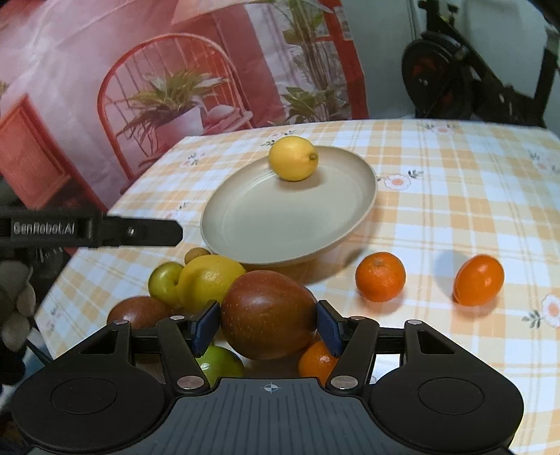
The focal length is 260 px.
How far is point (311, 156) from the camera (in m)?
0.280
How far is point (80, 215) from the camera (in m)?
0.103
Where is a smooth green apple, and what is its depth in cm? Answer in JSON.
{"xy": [164, 278], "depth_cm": 22.1}
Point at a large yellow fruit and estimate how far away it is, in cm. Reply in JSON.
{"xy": [207, 277], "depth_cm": 19.4}
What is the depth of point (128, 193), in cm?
52.8
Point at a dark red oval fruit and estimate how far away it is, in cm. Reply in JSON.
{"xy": [269, 313], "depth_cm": 11.7}
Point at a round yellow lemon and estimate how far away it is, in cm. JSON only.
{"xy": [292, 157], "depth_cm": 28.3}
